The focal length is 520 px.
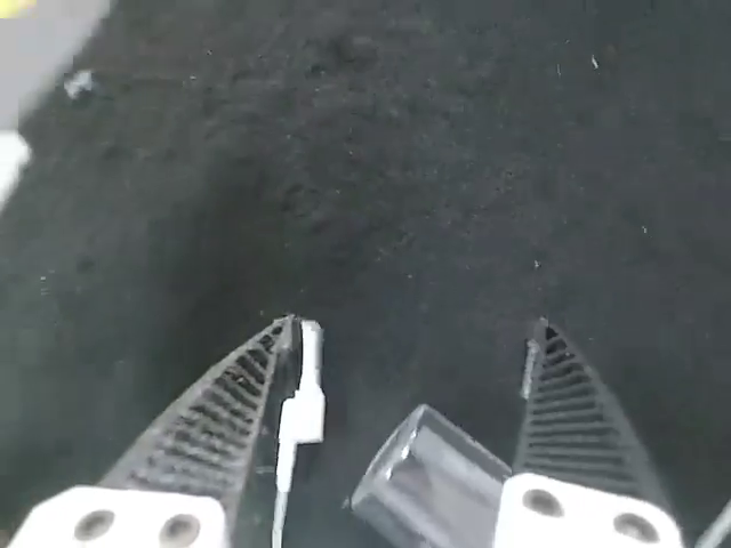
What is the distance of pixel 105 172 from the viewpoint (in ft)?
0.727

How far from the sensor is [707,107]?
0.212 meters

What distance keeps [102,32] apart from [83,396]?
161mm

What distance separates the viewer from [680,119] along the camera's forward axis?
21.2cm

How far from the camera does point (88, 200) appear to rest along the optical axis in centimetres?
22.0

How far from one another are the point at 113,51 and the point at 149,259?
0.323 feet

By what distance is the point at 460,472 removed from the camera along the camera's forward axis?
7.15 inches

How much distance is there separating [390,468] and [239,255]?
0.101m

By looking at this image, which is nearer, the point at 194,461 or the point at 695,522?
the point at 194,461

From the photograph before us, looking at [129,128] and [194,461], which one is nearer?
[194,461]

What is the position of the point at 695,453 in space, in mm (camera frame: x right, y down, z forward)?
(123, 68, 190)

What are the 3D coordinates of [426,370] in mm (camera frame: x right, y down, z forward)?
(26, 40, 200)

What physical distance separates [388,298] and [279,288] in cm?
4.4

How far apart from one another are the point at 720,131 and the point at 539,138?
72mm

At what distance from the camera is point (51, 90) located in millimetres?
231

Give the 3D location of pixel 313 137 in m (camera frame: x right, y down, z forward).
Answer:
(-0.019, -0.055, 0.220)

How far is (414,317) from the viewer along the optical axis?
8.02 inches

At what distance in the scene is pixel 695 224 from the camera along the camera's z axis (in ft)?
0.671

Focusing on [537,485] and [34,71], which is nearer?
[537,485]

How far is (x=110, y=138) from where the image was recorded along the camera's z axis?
22.5 cm

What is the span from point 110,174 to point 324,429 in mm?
140
